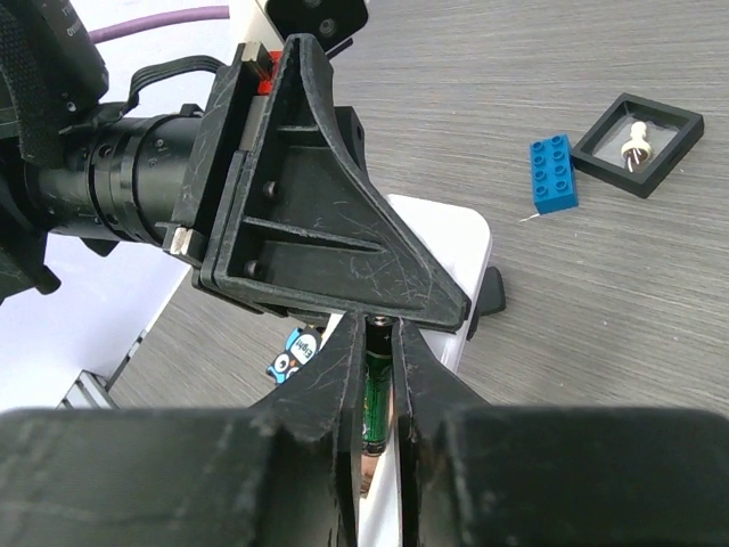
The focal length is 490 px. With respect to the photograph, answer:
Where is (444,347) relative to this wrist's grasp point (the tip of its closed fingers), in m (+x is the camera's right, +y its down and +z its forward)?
(0.022, 0.007, 0.016)

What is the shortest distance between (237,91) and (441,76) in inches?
17.27

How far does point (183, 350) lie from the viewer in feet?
1.97

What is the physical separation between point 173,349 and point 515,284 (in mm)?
427

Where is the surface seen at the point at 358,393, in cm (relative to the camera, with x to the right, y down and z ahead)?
(-0.1, 2.3, 9.4)

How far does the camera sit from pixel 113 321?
720mm

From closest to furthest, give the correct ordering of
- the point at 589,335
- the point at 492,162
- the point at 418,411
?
the point at 418,411, the point at 589,335, the point at 492,162

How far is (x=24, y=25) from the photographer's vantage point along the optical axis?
0.18m

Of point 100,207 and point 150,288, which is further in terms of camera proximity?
point 150,288

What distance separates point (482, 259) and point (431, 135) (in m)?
0.39

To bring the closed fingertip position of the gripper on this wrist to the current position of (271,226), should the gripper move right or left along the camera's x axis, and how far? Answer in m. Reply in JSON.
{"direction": "left", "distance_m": 0.036}

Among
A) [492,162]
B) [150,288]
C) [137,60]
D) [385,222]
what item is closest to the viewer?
[385,222]

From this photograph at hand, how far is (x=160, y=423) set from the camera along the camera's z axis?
1.35 inches

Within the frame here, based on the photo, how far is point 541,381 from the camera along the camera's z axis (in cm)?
34.3

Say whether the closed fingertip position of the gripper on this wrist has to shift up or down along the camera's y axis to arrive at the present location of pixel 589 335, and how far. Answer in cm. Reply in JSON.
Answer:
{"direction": "down", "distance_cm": 2.6}

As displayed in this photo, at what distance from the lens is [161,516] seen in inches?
1.20

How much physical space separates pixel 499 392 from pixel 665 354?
0.11m

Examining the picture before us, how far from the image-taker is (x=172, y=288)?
69.5cm

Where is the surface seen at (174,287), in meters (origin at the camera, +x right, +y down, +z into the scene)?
(-0.262, 0.020, 0.696)

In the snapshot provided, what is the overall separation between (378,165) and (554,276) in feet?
0.84

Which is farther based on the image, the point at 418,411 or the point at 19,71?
the point at 19,71

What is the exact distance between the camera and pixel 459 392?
0.09m

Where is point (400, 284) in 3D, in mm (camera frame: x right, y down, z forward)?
(12, 4, 163)

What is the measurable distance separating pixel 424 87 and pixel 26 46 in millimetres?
463

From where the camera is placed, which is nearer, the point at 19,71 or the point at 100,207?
the point at 19,71

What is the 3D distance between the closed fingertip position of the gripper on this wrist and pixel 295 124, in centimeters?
8.9

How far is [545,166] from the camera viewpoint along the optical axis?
1.324 feet
